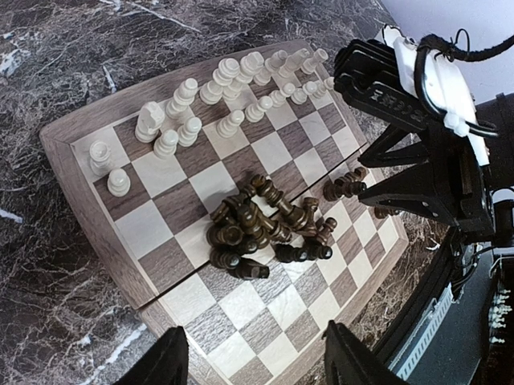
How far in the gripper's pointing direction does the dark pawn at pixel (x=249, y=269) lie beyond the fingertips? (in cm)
~7.3 cm
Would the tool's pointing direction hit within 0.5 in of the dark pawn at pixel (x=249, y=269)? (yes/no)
no
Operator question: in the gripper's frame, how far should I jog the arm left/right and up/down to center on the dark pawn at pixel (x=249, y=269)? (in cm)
0.3 cm to the left; 2.6 cm down
